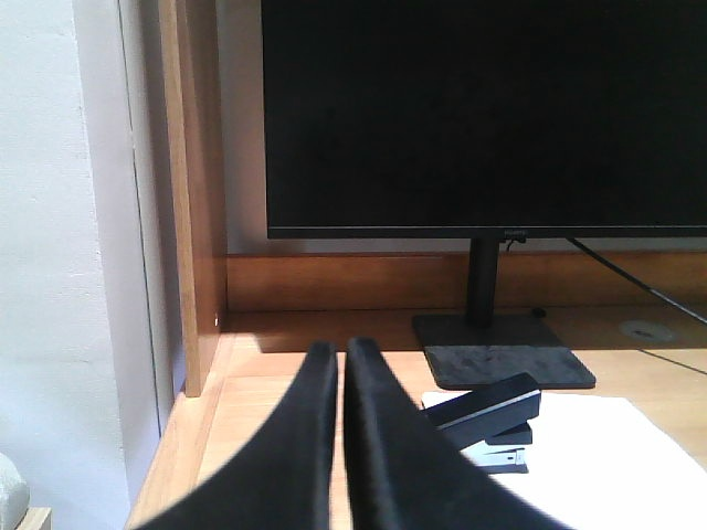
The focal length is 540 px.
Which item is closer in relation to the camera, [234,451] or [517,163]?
[234,451]

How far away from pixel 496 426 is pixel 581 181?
0.948ft

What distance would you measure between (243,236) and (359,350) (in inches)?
26.63

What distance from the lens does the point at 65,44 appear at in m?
0.457

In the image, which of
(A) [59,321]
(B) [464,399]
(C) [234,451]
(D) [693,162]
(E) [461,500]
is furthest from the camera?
(D) [693,162]

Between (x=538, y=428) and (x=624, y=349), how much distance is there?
0.237 m

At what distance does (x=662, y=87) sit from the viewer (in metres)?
0.561

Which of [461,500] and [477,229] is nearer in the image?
[461,500]

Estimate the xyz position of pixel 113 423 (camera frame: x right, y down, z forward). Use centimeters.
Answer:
(-23.1, 18.5, 56.4)

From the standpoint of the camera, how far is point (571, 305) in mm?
807

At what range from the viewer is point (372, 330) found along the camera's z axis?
0.725 meters

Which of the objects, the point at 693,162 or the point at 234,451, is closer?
the point at 234,451

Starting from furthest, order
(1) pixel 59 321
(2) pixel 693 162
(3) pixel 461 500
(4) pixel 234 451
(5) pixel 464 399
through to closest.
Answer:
(2) pixel 693 162 → (1) pixel 59 321 → (4) pixel 234 451 → (5) pixel 464 399 → (3) pixel 461 500

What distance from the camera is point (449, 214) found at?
581mm

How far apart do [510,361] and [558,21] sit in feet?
1.203

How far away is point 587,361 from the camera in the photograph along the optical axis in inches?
25.50

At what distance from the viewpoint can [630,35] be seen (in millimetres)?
547

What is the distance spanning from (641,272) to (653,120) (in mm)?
311

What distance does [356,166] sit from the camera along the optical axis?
0.566 metres

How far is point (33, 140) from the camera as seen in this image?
18.76 inches

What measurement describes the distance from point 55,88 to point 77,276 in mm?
169

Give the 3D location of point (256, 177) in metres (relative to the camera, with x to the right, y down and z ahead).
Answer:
(-0.113, -0.090, 0.749)

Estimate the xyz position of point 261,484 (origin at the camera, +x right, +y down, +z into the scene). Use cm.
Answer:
(-0.9, 2.9, 6.7)
